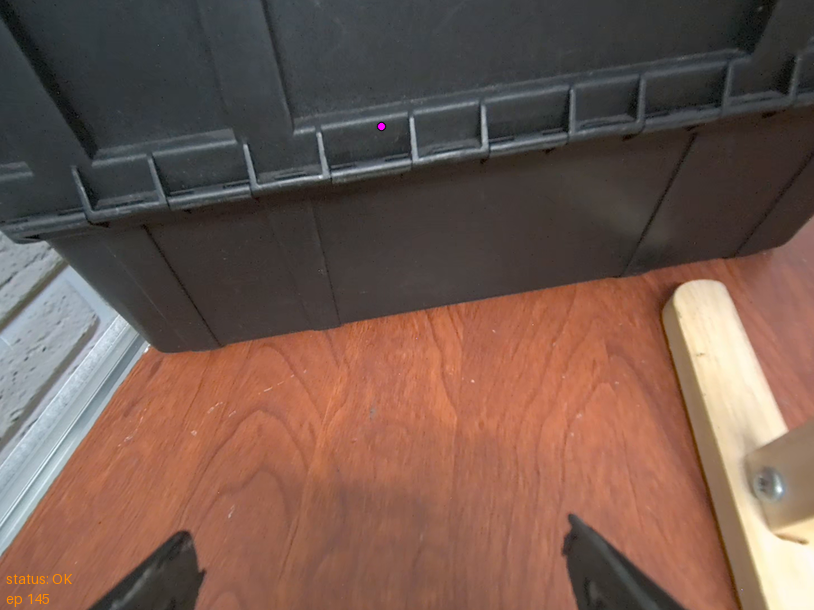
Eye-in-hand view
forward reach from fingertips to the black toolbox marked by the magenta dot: 8.4 cm
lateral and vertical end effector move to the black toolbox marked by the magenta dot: 0.2 cm to the left, then 8.7 cm up
